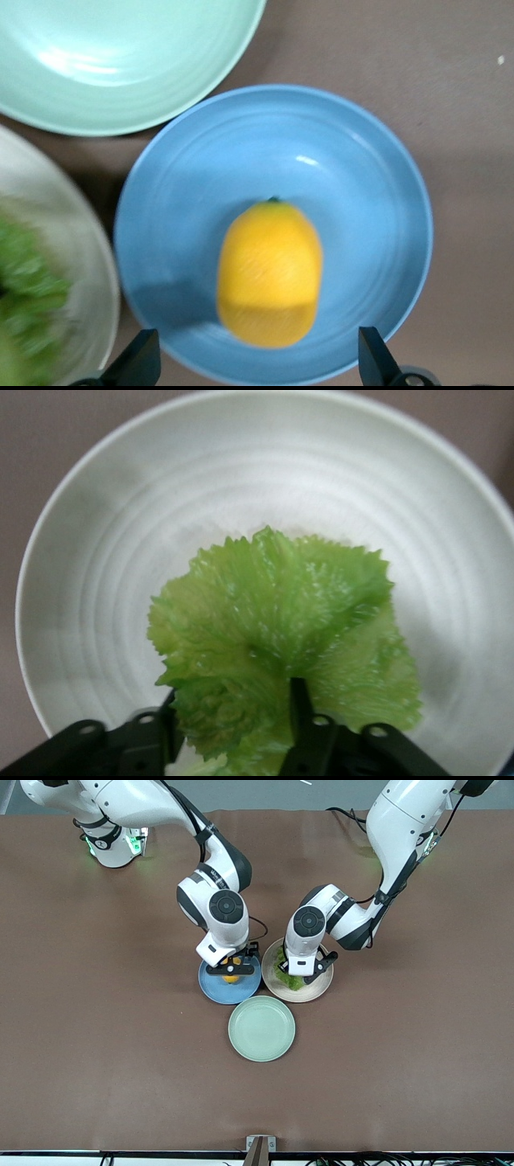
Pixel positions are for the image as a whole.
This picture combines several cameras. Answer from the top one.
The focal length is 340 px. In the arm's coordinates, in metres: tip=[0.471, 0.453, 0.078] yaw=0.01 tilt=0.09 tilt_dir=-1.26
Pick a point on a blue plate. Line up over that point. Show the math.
Blue plate: at (366, 183)
Going straight down, the gripper lands at: (259, 316)
Error right in the image ≈ 0.071 m
Error up in the image ≈ 0.062 m
Image right, in the arm's axes = (cos(yaw), sin(yaw)) = (cos(0.01), sin(0.01)) = (1.000, 0.010)
Image up, in the arm's axes = (-sin(yaw), cos(yaw)) = (-0.010, 1.000)
Move = error right * image right + error up * image up = 0.071 * (1.000, 0.010) + 0.062 * (-0.010, 1.000) = (0.070, 0.063) m
Target = tip + move = (0.471, 0.453) + (0.070, 0.063) = (0.541, 0.516) m
Distance to move = sqrt(0.070^2 + 0.063^2) = 0.094 m
Already lined up (within 0.02 m)? 0.094 >= 0.02, so no
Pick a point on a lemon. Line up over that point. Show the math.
Lemon: at (269, 273)
Going straight down, the gripper lands at: (259, 316)
Error right in the image ≈ 0.005 m
Error up in the image ≈ 0.023 m
Image right, in the arm's axes = (cos(yaw), sin(yaw)) = (cos(0.01), sin(0.01)) = (1.000, 0.010)
Image up, in the arm's axes = (-sin(yaw), cos(yaw)) = (-0.010, 1.000)
Move = error right * image right + error up * image up = 0.005 * (1.000, 0.010) + 0.023 * (-0.010, 1.000) = (0.005, 0.023) m
Target = tip + move = (0.471, 0.453) + (0.005, 0.023) = (0.476, 0.476) m
Distance to move = sqrt(0.005^2 + 0.023^2) = 0.024 m
Already lined up (within 0.02 m)? 0.024 >= 0.02, so no
